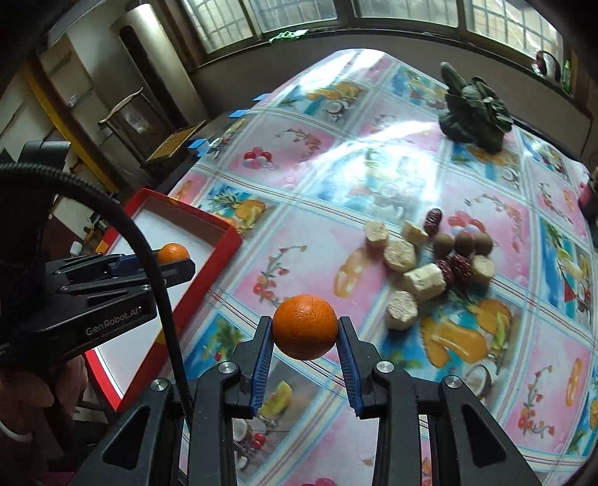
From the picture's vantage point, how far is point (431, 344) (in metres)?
0.16

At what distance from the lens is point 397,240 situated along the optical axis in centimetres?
21.2

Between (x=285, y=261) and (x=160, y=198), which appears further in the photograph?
(x=160, y=198)

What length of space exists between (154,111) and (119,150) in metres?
0.46

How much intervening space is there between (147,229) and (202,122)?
139.2cm

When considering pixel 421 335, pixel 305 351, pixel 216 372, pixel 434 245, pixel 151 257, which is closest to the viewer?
pixel 151 257

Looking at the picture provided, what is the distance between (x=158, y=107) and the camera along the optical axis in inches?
46.68

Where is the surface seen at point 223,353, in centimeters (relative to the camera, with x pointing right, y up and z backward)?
(-7.4, -8.3, -20.1)

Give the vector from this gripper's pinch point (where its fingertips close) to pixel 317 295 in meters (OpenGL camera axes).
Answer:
(0.014, 0.010, -0.078)

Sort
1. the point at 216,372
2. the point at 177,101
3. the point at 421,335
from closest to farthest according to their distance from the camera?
the point at 216,372 → the point at 421,335 → the point at 177,101

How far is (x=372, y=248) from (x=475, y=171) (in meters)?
0.20

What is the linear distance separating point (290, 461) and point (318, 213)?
0.25 meters

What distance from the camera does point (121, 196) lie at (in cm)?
141.2

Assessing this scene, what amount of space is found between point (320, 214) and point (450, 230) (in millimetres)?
145

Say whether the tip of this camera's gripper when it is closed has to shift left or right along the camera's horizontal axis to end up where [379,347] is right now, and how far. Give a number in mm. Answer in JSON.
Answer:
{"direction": "right", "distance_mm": 63}

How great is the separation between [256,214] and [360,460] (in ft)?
0.93

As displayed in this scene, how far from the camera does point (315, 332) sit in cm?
10.3

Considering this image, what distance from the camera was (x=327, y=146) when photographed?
1.015 ft

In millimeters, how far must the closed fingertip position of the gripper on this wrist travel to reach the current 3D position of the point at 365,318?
79

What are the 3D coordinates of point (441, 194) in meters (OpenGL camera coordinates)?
(0.164, 0.083, -0.223)

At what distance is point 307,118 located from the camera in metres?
0.32

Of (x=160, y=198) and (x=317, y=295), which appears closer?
(x=317, y=295)

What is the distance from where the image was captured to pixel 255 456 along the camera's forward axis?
0.479ft

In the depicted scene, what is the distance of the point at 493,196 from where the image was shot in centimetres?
20.5

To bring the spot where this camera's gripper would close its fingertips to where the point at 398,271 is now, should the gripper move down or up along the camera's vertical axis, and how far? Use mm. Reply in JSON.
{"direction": "up", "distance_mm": 32}

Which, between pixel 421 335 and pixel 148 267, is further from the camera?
pixel 421 335

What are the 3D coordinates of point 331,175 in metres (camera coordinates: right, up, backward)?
(0.039, 0.116, -0.279)
